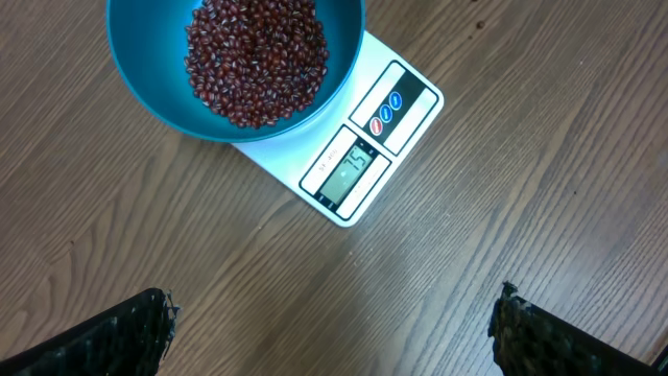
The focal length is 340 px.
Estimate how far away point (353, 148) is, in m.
0.299
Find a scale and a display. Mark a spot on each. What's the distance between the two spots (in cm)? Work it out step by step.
Scale: pixel (335, 160), depth ≈ 29.8 cm
Display: pixel (356, 162), depth ≈ 30.0 cm
Difference across the image ≈ 1.8 cm
Depth difference = 30.0 - 29.8 = 0.2 cm
Straight-line distance = sqrt(difference across the image^2 + depth difference^2) = sqrt(1.8^2 + 0.2^2) = 1.8 cm
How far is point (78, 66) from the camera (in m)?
0.318
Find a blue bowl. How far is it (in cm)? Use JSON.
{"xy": [147, 22], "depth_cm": 24.8}
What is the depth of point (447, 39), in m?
0.323
